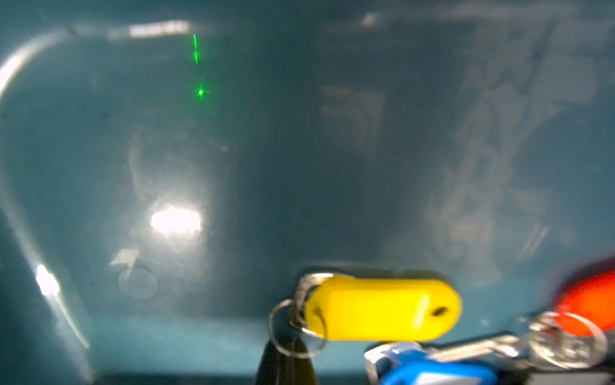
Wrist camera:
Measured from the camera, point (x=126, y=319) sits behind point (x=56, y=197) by 2.4 cm.
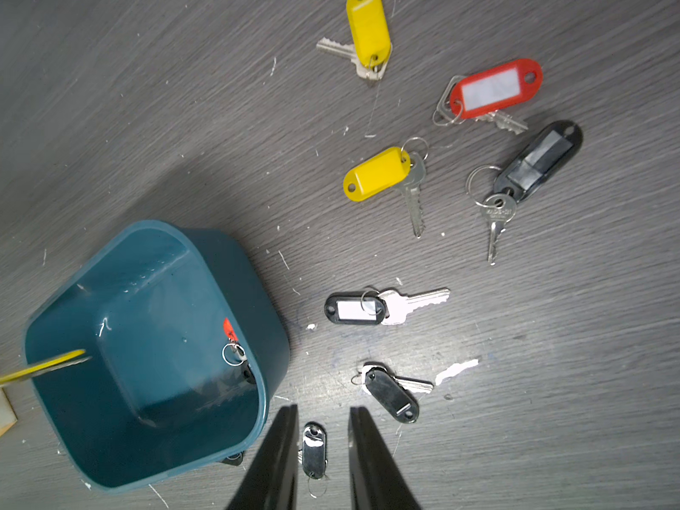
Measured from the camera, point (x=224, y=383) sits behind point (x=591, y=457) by 7.7 cm.
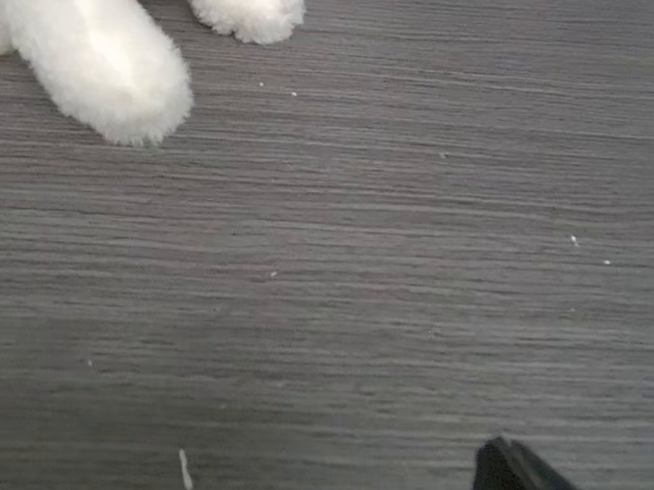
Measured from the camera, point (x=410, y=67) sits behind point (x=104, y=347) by 10.5 cm.
